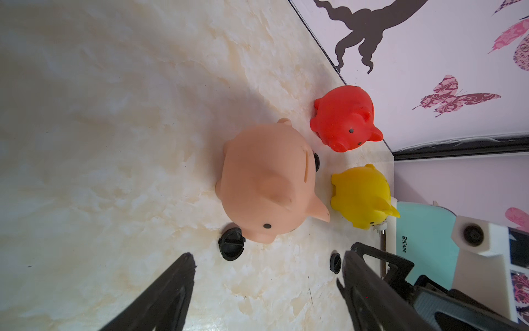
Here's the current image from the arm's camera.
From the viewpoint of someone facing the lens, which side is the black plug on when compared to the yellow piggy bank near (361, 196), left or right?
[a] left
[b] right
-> [b] right
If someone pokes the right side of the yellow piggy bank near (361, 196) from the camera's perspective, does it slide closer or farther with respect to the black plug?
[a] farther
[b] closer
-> [b] closer
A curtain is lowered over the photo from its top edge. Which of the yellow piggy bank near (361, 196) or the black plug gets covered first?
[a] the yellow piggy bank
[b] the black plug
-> [a] the yellow piggy bank
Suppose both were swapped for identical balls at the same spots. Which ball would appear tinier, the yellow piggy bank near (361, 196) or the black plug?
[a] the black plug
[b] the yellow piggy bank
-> [b] the yellow piggy bank
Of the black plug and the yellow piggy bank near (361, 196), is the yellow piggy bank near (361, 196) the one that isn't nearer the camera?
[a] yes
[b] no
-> [a] yes
